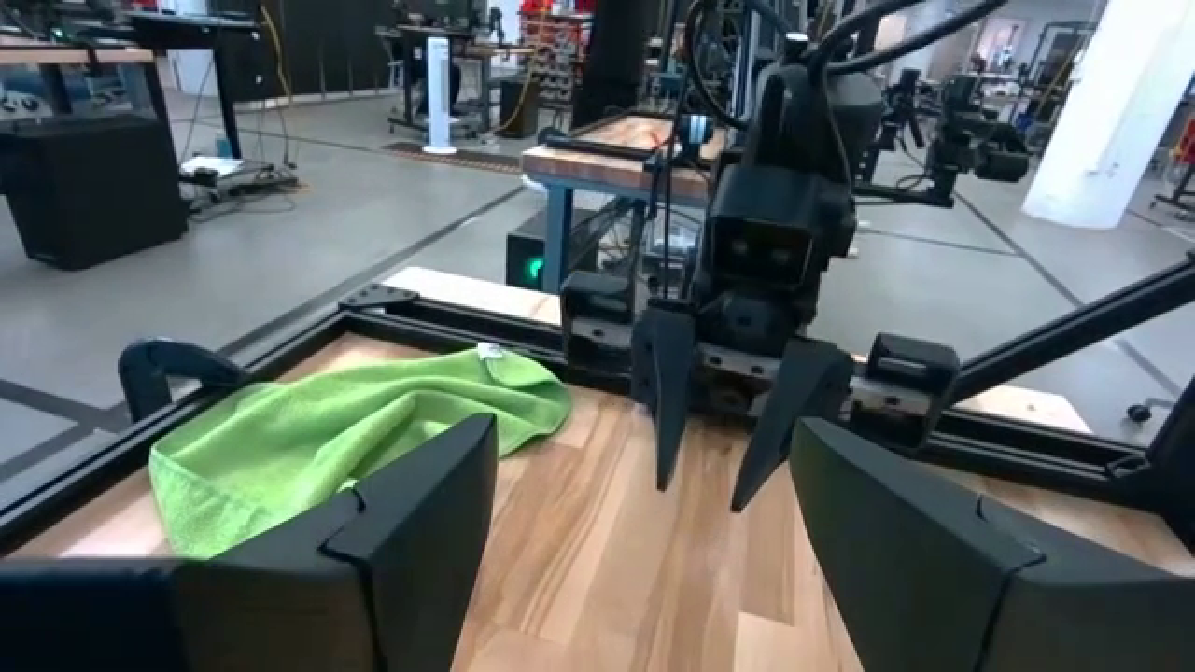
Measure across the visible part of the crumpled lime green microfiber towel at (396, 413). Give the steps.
Real size ~ 29.1 cm
Endpoints: (155, 496), (542, 364)
Size in the image = sqrt((542 - 155)**2 + (496 - 364)**2) = 409 px
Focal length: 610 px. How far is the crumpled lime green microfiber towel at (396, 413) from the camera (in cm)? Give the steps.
Distance = focal length * real size / size in the image = 610 * 29.1 / 409 = 43.4 cm
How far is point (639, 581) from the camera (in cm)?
36.9
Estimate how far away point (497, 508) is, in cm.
41.4
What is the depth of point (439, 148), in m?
4.906
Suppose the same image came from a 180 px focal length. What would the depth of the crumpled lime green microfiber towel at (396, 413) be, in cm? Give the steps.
Distance = focal length * real size / size in the image = 180 * 29.1 / 409 = 12.8 cm
